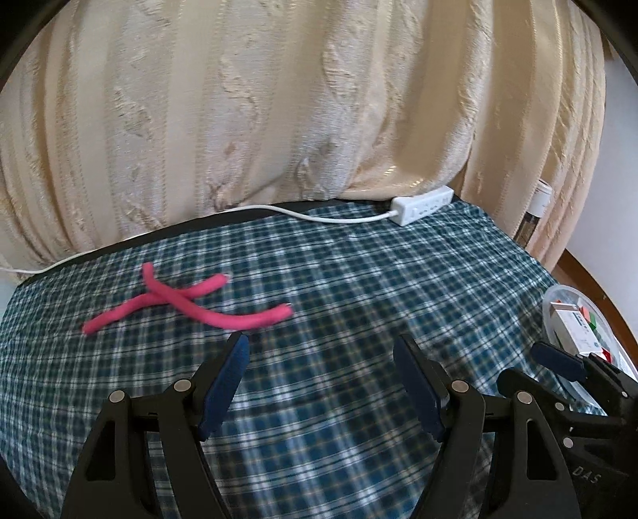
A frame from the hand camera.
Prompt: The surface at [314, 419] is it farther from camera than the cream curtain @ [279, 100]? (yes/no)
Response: no

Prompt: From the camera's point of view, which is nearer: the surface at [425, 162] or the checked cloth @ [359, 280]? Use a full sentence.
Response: In the depth comparison of the surface at [425, 162] and the checked cloth @ [359, 280], the closer one is the checked cloth @ [359, 280].

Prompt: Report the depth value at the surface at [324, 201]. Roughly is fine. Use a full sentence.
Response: The estimated depth of the surface at [324, 201] from the camera is 440 mm.

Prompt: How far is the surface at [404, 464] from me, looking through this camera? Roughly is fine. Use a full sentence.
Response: The camera sees the surface at [404, 464] at a depth of 146 mm.

